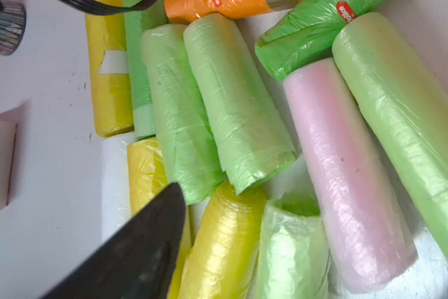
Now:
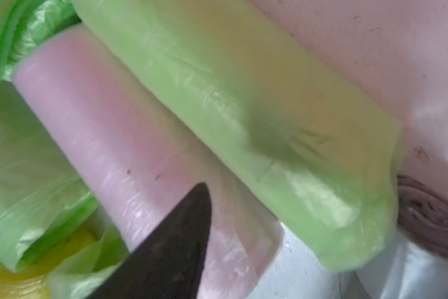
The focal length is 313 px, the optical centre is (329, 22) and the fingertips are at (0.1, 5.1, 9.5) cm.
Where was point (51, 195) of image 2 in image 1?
[273, 154]
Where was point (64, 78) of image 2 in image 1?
[316, 89]
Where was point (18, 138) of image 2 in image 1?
[262, 111]
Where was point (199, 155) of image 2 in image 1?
[380, 167]
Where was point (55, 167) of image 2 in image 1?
[277, 137]
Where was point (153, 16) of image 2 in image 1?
[389, 76]
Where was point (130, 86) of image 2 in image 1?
[349, 108]
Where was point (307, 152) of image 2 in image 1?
out of view
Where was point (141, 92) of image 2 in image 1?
[356, 115]
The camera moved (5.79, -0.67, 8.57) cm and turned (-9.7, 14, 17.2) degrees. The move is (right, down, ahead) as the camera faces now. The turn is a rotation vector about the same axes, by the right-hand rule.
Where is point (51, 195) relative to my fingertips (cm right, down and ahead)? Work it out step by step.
Match in image 1: (273, 154)
Lens distortion: small
With the camera's turn undone = (273, 154) rotated by (9.7, -14, -17.2) degrees = (231, 123)
Shift in x = 231 − 51 = 180 px
Pixels from centre = 231 − 329 = -98 px
Depth = (focal length × move right − pixels from centre × move ahead) ÷ shift = (313 × 5.79 − (-98) × 8.57) ÷ 180 = (1812.27 − (-839.86)) ÷ 180 = 2652.13 ÷ 180 = 14.7 cm
Right of the camera ≈ -13.1 cm
Down from the camera ≈ 7.6 cm
Offset = (right, down, depth) − fingertips = (-13.1, 7.6, 14.7) − (0.1, 5.1, 9.5) = (-13.2, 2.5, 5.2) cm
Between the fingers? no
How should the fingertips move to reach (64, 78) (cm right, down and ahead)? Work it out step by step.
Match in image 1: (316, 89)
Lens distortion: small
With the camera's turn undone = (316, 89) rotated by (9.7, -14, -17.2) degrees = (252, 49)
Shift in x = 252 − 64 = 188 px
Pixels from centre = 252 − 329 = -77 px
Depth = (focal length × move right − pixels from centre × move ahead) ÷ shift = (313 × 5.79 − (-77) × 8.57) ÷ 188 = (1812.27 − (-659.89)) ÷ 188 = 2472.16 ÷ 188 = 13.1 cm
Right of the camera = (x − centre x) × depth ÷ focal length = (64 − 329) × 13.1 ÷ 313 = -11.1 cm
Down from the camera = (y − centre y) × depth ÷ focal length = (78 − 22) × 13.1 ÷ 313 = 2.3 cm
Offset = (right, down, depth) − fingertips = (-11.1, 2.3, 13.1) − (0.1, 5.1, 9.5) = (-11.2, -2.8, 3.6) cm
Between the fingers? no
